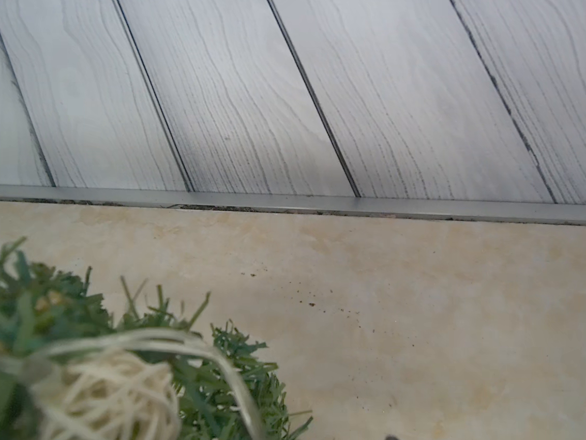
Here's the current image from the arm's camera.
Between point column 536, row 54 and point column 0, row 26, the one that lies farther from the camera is point column 0, row 26.
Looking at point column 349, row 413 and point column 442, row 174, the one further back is point column 442, row 174.
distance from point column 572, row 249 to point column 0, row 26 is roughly 61 centimetres
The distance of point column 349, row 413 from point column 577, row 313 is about 24 centimetres.
